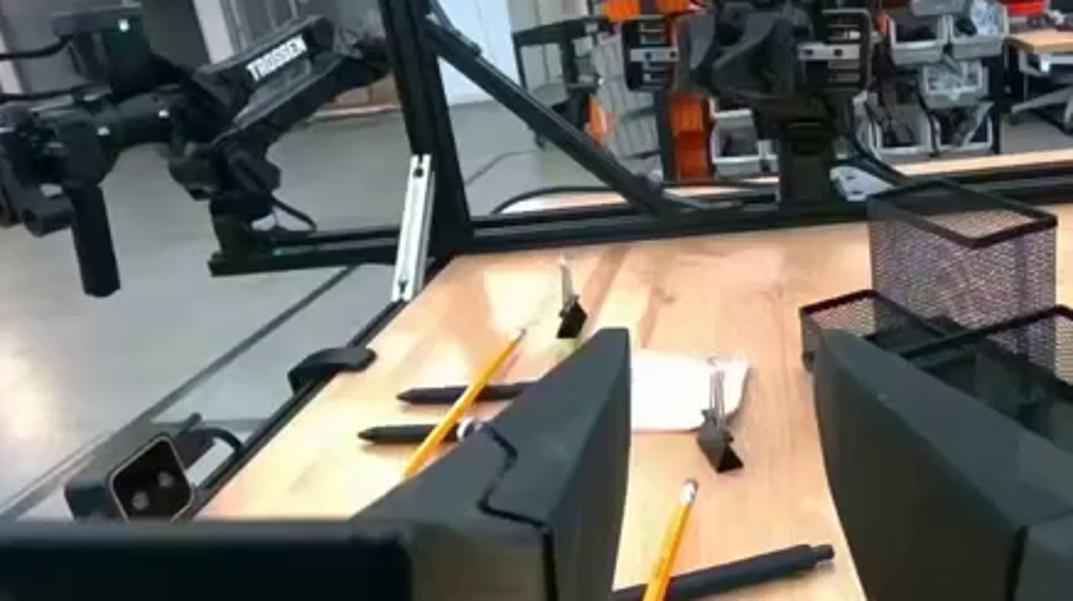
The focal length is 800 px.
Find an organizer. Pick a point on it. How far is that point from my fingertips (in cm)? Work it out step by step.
Where the fingertips would meet: pixel (720, 358), depth ≈ 10.9 cm
Organizer: pixel (961, 241), depth ≈ 40.2 cm
Ahead = object depth - fingertip depth = 40.2 - 10.9 = 29.3 cm
Right of the fingertips ≈ 15.1 cm
Down from the fingertips ≈ -0.9 cm
Straight-line distance = √(ahead² + right² + down²) = √(29.3² + 15.1² + (-0.9)²) = 33.0 cm
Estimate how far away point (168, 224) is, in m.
4.504
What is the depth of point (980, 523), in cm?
6.3
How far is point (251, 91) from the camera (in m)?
0.835
